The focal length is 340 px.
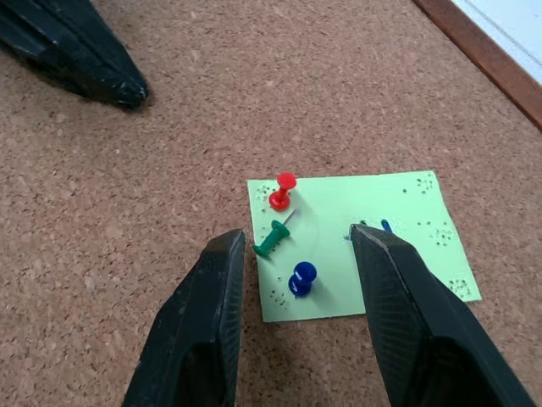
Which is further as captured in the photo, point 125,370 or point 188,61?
point 188,61

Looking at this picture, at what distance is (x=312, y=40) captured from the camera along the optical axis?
15.7 cm

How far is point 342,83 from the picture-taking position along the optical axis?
14.8 centimetres

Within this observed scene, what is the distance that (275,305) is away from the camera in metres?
0.11

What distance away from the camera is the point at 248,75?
0.476 ft

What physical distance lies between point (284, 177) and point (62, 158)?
0.08 meters

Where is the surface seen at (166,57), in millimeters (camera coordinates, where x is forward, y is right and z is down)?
(146, -44, -65)

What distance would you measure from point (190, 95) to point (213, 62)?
2.1 centimetres

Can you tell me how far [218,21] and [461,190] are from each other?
0.13 m

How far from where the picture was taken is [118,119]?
131 mm

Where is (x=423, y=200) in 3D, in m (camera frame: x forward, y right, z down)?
(0.127, 0.059, -0.002)

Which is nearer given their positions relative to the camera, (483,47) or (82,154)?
(82,154)

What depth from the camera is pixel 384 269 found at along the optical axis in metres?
0.07

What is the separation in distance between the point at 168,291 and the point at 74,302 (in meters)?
0.03

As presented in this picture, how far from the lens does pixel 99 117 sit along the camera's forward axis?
0.429 feet

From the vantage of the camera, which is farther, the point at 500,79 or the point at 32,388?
the point at 500,79

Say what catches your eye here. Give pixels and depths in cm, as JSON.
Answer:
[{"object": "green pushpin", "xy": [273, 240], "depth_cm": 11.4}, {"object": "green note", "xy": [343, 212], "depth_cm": 12.3}, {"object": "red pushpin", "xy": [282, 190], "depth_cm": 11.5}, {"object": "corkboard", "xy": [170, 212], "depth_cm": 11.8}, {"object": "blue pushpin", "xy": [301, 277], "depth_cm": 10.1}]

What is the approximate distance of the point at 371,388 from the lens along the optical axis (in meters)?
0.10
